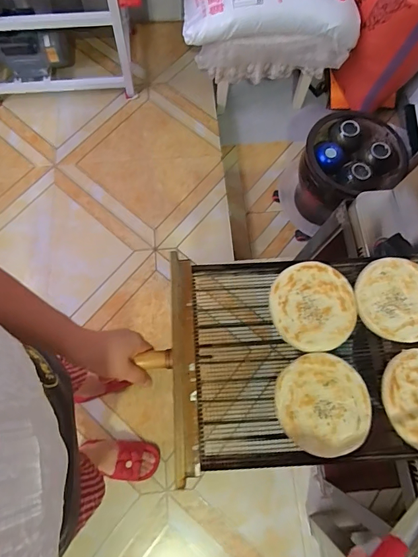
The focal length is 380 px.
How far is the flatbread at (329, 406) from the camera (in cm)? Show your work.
Opposite edges: (324, 353), (324, 459)
True size ≈ 14.2 cm
Size in the image = 459 − 353 = 106 px
Depth = focal length × true size ÷ size in the image = 380 × 14.2 ÷ 106 = 50.9 cm
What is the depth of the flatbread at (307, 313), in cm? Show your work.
Opposite edges: (313, 261), (313, 352)
True size ≈ 13.4 cm
Size in the image = 352 − 261 = 91 px
Depth = focal length × true size ÷ size in the image = 380 × 13.4 ÷ 91 = 56.0 cm
